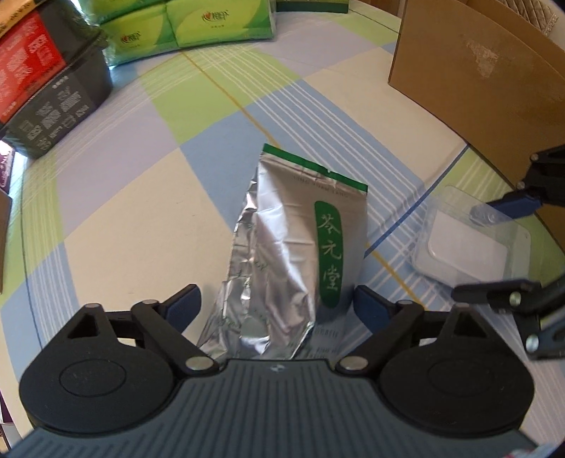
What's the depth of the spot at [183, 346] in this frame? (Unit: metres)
about 0.067 metres

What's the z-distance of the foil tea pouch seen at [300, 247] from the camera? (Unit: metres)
about 0.123 metres

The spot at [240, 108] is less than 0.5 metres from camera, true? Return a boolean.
true

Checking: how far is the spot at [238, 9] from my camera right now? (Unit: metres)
about 0.234 metres

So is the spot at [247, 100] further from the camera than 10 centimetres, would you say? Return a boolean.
true

